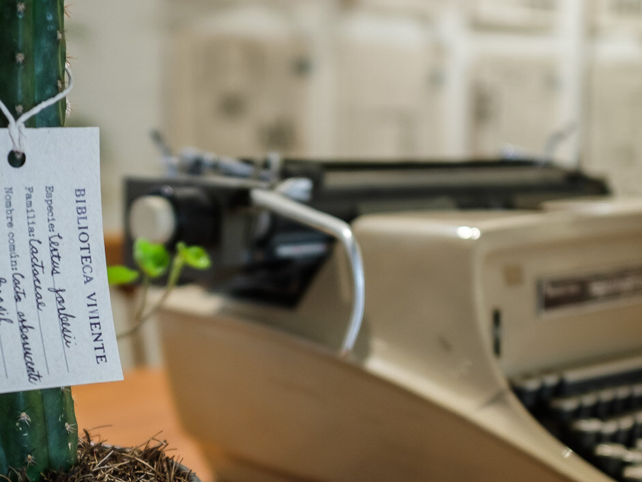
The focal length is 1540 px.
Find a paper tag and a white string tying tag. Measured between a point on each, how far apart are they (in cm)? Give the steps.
Paper tag: at (20, 259), depth: about 54.6 cm
White string tying tag: at (0, 105), depth: about 53.3 cm
Difference in the image plane: about 5.2 cm
Depth difference = 54.6 - 53.3 = 1.3 cm
Distance = sqrt(difference in the image plane^2 + depth difference^2) = sqrt(5.2^2 + 1.3^2) = 5.4 cm
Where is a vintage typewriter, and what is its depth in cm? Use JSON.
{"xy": [486, 356], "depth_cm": 87.6}
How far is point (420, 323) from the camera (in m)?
0.897
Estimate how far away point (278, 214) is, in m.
0.903
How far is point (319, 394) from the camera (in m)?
0.930
